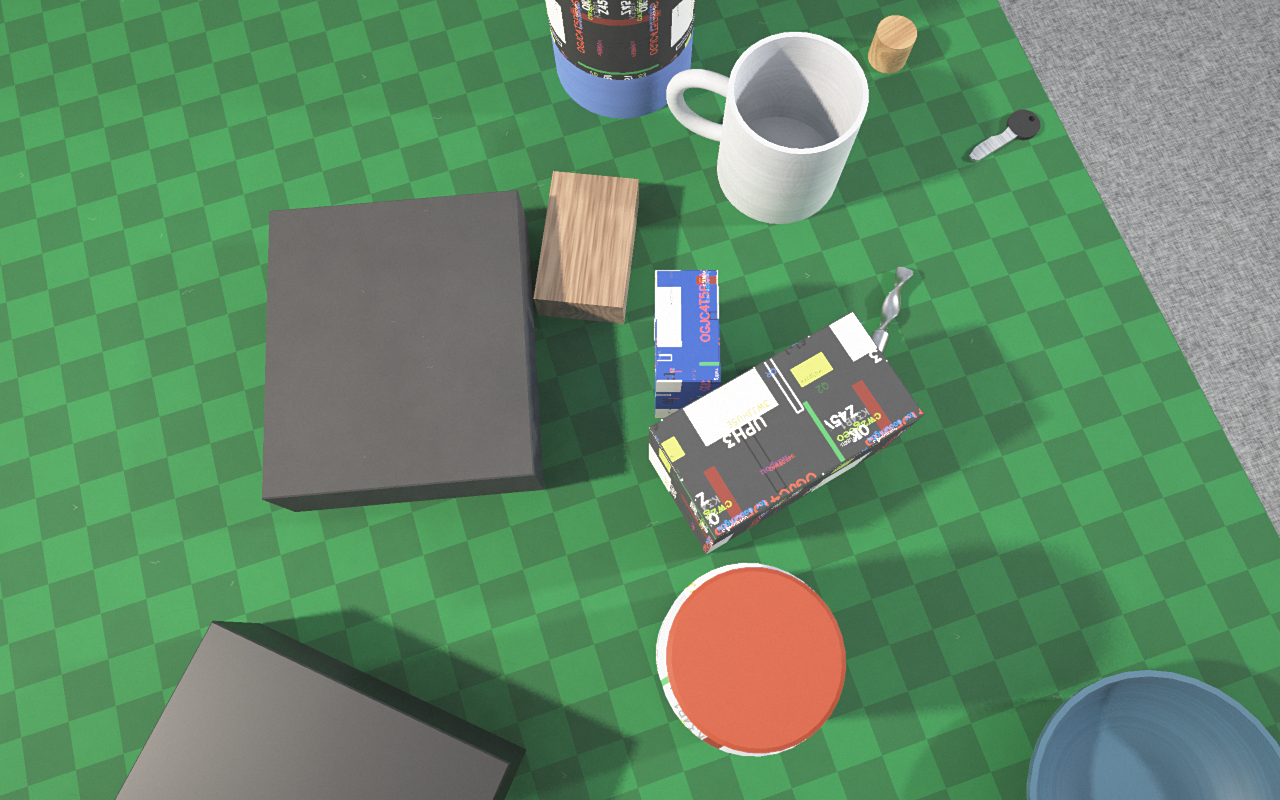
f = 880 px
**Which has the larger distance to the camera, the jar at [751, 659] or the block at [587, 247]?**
the block

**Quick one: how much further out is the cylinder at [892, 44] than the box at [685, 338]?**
0.102 m

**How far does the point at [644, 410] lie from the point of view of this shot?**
0.512 m

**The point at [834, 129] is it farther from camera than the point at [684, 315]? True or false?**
true

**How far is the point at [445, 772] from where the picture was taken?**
0.408 m

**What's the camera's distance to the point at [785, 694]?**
0.338 m

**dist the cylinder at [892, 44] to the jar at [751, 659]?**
0.398 m

